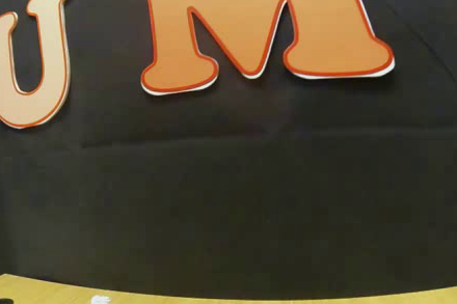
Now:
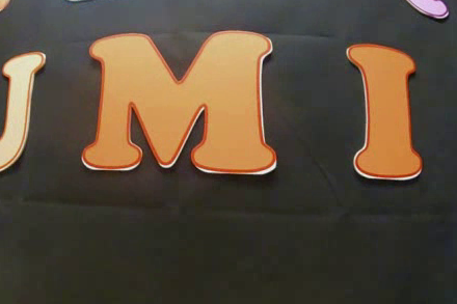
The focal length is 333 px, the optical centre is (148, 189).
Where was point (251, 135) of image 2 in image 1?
[355, 28]
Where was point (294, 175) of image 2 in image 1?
[415, 78]
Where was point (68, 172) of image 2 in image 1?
[128, 105]
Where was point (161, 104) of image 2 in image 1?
[229, 3]
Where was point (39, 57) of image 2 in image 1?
out of view
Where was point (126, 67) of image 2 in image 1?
out of view
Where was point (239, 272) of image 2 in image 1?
[365, 208]
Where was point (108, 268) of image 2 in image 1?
[201, 218]
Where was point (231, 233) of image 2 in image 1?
[350, 158]
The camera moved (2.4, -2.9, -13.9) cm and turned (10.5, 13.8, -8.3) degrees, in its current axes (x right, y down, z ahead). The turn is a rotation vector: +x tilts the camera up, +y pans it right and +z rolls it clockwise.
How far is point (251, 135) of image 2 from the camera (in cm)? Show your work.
Same point in image 1: (355, 28)
Lens distortion: too large to triangulate
Depth by eye ≈ 56.3 cm
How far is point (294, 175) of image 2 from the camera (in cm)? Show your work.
Same point in image 1: (415, 78)
Lens distortion: too large to triangulate
Depth by eye ≈ 55.6 cm
